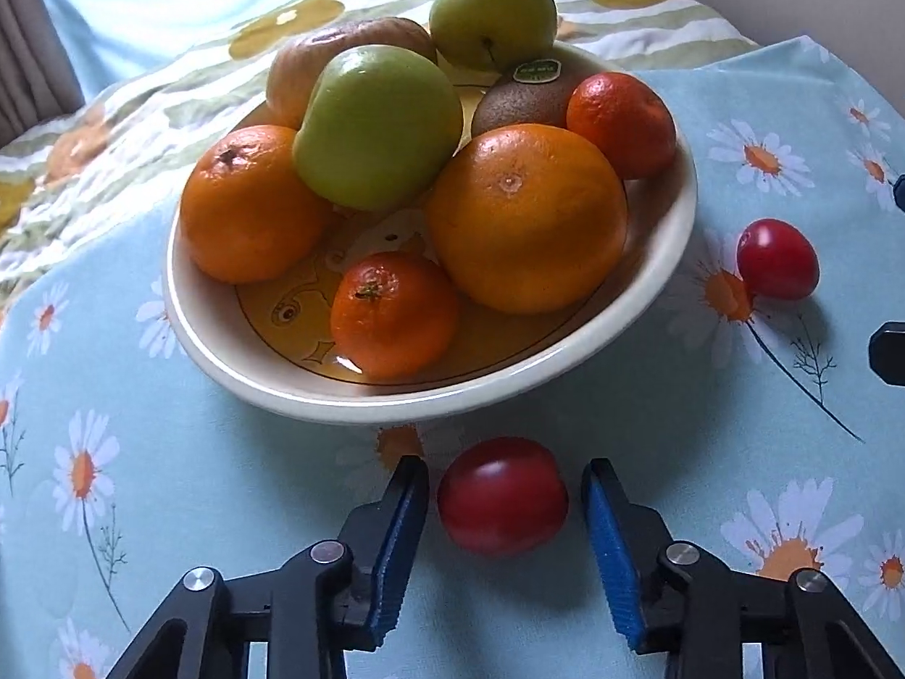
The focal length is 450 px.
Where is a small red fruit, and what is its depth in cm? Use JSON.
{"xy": [503, 496], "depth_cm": 10.0}
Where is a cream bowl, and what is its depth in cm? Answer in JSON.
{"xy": [662, 275], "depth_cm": 11.3}
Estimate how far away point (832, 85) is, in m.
0.234
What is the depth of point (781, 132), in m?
0.199
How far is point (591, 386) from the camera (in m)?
0.139
